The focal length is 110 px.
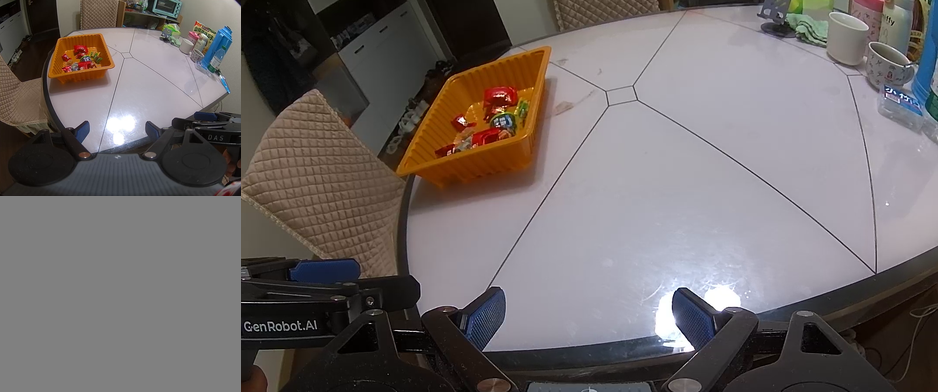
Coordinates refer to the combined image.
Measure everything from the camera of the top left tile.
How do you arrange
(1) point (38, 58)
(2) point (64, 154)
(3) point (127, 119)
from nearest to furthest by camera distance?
(2) point (64, 154) < (3) point (127, 119) < (1) point (38, 58)

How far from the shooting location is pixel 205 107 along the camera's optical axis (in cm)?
38.6

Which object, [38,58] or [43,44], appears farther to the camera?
[43,44]

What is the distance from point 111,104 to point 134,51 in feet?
1.097

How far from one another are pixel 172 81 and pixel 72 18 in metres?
1.478

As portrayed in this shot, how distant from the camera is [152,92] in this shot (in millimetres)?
396

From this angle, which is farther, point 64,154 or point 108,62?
point 108,62

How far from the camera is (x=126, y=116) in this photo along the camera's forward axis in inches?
12.99

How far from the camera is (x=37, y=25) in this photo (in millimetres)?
1970

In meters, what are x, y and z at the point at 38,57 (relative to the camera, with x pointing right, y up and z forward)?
(-1.402, 0.669, 1.559)

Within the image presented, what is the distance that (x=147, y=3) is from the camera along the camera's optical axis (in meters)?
1.083

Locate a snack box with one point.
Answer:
(204,32)

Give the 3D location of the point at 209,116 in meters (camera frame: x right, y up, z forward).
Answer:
(0.197, -0.045, 0.176)

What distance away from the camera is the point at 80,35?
463mm

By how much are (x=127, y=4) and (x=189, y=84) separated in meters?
1.221

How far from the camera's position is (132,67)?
46.5 centimetres

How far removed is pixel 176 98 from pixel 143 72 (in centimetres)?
17.4

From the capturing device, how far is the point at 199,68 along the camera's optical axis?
0.538 metres
